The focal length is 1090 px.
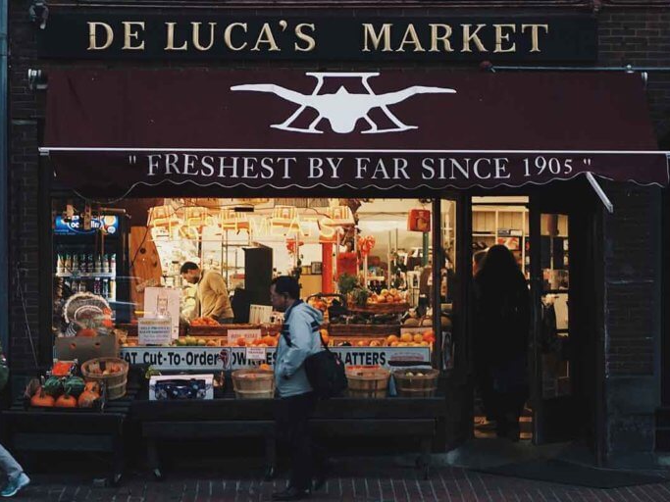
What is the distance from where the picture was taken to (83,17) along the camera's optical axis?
9.78 m

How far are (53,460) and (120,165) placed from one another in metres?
2.78

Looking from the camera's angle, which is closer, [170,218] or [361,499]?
[361,499]

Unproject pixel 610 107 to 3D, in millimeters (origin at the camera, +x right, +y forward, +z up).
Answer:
(2403, 9521, 1253)

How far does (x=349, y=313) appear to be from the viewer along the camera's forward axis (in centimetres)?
1034

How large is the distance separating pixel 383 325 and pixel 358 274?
1.84ft

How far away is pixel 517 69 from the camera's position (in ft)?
32.2

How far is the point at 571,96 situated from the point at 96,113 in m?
4.11

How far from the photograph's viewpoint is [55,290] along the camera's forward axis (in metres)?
10.0

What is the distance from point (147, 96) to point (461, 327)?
3.55m

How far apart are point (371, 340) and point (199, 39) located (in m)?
3.17

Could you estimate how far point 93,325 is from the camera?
33.2ft

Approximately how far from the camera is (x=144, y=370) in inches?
389

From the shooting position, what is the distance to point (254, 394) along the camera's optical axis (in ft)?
30.6

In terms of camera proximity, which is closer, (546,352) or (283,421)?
(283,421)

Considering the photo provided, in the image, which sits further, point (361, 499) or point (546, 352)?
point (546, 352)

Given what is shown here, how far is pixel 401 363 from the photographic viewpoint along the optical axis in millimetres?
9980

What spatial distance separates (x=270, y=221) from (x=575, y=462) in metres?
3.61

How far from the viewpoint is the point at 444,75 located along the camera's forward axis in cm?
968

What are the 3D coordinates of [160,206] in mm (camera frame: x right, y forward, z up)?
(-1629, 10224, 416)

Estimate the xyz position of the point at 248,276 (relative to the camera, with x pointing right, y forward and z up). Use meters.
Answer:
(-0.82, 10.45, -0.25)
